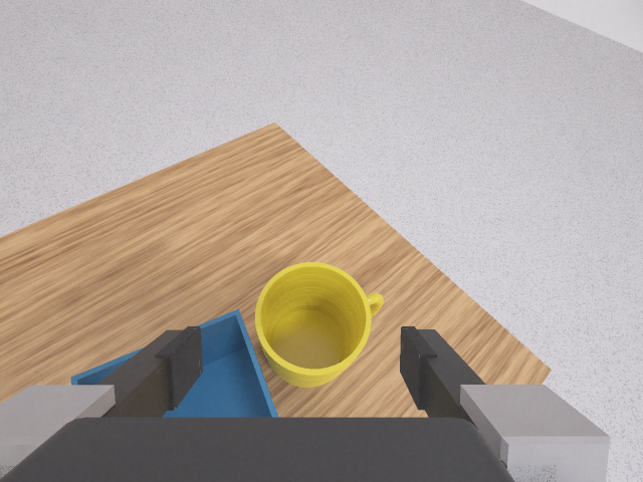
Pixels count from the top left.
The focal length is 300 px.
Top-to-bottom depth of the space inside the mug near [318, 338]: 9.9 centimetres
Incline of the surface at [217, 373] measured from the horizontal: 0°
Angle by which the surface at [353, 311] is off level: 89°
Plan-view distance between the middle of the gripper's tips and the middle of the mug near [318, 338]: 5.6 centimetres
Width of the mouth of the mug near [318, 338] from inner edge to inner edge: 8.8 centimetres
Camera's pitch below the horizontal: 57°
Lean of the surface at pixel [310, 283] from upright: 1°
